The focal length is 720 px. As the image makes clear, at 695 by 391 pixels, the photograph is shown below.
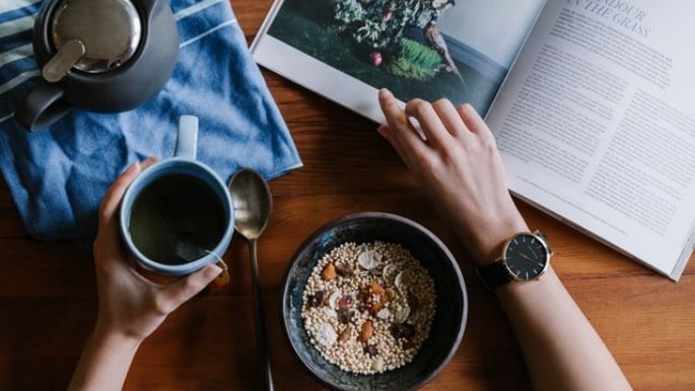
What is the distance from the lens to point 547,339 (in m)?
0.73

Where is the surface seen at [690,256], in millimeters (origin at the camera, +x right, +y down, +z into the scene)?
(382, 68, 798)

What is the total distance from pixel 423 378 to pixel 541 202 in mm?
239

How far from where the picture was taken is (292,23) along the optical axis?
79 cm

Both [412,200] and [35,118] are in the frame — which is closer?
[35,118]

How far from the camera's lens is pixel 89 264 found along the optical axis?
0.75 meters

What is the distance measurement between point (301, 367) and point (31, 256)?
310 millimetres

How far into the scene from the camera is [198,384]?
739 millimetres

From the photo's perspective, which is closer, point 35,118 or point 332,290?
point 35,118

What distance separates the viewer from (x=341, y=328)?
2.42 ft

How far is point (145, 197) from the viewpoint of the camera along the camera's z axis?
2.21 feet

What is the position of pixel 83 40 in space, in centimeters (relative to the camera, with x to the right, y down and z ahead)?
(-23, -14, 63)

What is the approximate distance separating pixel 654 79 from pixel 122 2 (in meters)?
0.56

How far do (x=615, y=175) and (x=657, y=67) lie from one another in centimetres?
13

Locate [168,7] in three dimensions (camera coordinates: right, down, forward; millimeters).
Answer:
(-173, -182, 693)

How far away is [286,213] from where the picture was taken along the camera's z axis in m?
0.77

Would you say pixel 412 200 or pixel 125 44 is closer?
pixel 125 44

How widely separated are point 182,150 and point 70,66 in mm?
125

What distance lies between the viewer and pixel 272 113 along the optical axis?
771mm

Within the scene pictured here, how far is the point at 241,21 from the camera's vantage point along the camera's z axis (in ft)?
2.60

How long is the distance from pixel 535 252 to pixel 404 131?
0.61 ft
